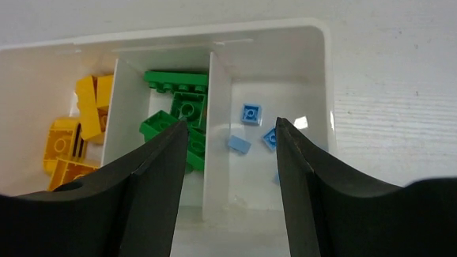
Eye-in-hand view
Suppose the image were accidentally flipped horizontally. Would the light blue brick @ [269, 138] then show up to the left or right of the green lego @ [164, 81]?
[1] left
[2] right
1
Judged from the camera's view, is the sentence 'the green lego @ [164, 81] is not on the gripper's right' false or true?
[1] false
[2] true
2
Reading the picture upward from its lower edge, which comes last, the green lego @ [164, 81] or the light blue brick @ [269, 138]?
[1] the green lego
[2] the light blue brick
1
